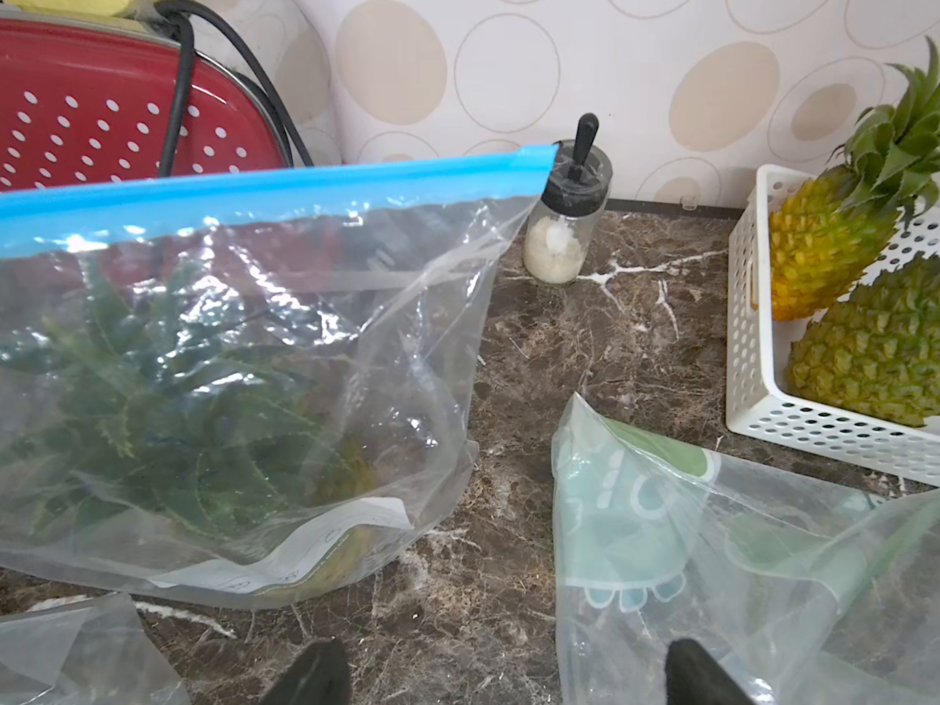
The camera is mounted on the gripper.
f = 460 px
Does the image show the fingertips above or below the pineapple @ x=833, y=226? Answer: below
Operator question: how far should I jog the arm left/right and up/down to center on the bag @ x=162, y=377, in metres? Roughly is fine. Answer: 0.09 left / 0.04 up
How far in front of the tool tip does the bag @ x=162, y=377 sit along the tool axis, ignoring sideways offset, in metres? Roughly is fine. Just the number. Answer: 0.05
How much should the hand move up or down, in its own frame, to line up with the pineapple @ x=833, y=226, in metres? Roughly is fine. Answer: 0.04 up
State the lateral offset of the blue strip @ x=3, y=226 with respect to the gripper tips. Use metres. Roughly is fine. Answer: 0.10 left
